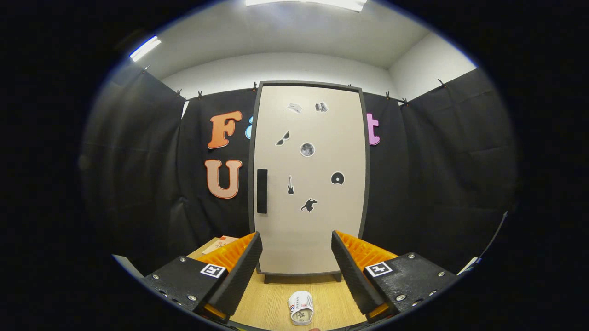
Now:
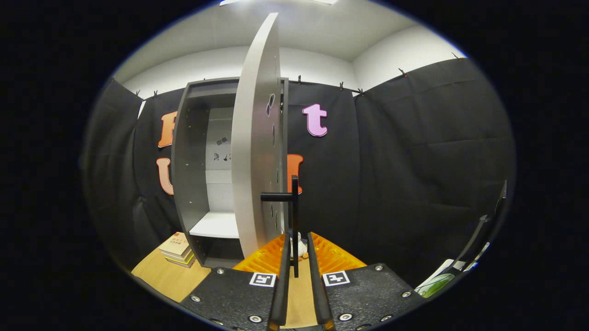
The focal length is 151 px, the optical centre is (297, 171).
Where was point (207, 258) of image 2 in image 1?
hidden
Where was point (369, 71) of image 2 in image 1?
[407, 79]
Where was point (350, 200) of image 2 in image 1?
[398, 206]
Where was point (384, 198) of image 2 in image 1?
[428, 205]
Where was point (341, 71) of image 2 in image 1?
[380, 79]
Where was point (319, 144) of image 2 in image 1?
[373, 153]
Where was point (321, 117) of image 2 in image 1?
[374, 127]
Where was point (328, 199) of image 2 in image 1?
[380, 204]
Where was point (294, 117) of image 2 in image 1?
hidden
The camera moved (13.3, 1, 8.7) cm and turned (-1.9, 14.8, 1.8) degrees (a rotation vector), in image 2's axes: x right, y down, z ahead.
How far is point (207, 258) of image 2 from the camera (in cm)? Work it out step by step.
Same point in image 1: hidden, so can't triangulate
Depth ≈ 43.6 cm
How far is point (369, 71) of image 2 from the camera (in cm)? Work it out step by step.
Same point in image 1: (407, 79)
Lens distortion: too large to triangulate
Depth ≈ 106.7 cm
